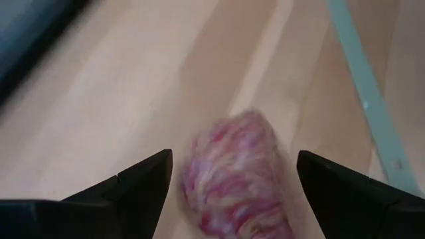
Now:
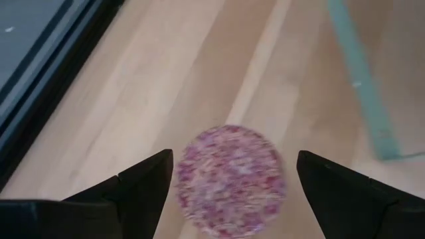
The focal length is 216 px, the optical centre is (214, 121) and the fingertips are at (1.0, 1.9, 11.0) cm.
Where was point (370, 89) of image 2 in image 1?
[380, 111]
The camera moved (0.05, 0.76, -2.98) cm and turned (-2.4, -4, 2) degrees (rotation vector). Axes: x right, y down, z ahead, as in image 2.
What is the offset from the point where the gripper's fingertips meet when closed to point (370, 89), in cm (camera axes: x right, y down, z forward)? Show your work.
Same point in image 1: (380, 111)
Lens distortion: small
Without the rotation = (380, 111) rotated by (2.4, 4, -2) degrees = (405, 95)
Shift in x = 405 - 370 = 35 px
Pixels from centre = 405 - 214 = 191 px
Depth = (focal length · move right - pixels from centre · move ahead) / shift = (216 · 0.05 - 191 · (-2.98)) / 35 = (10.8 - (-569.18)) / 35 = 579.98 / 35 = 16.6 cm
Right of the camera ≈ 12.2 cm
Down from the camera ≈ -2.5 cm
Offset = (right, down, depth) - fingertips = (12.2, -2.5, 16.6) - (1.0, 1.9, 11.0) = (11.2, -4.4, 5.6) cm
Between the fingers? no
